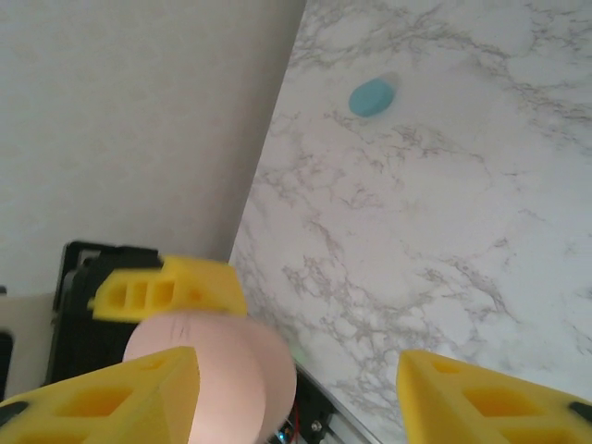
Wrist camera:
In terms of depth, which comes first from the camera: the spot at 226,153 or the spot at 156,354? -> the spot at 156,354
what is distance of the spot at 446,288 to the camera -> 40.4 centimetres
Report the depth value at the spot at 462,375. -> 7.4 centimetres
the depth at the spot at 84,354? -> 16.4 centimetres
